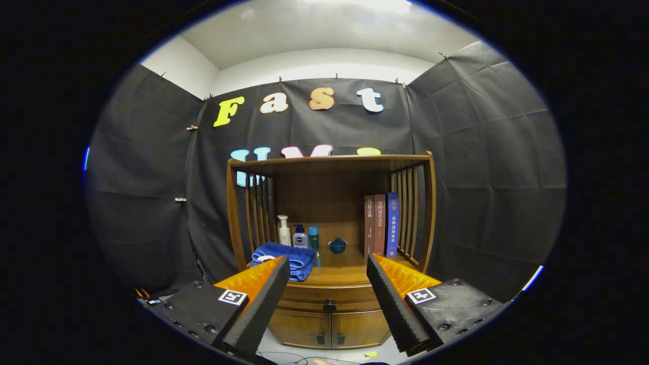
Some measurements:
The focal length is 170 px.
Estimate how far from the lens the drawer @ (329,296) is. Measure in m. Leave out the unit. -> 0.364
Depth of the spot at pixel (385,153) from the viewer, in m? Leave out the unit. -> 1.085
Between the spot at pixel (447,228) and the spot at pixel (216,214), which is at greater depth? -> spot at pixel (216,214)
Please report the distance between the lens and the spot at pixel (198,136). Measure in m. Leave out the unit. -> 1.045
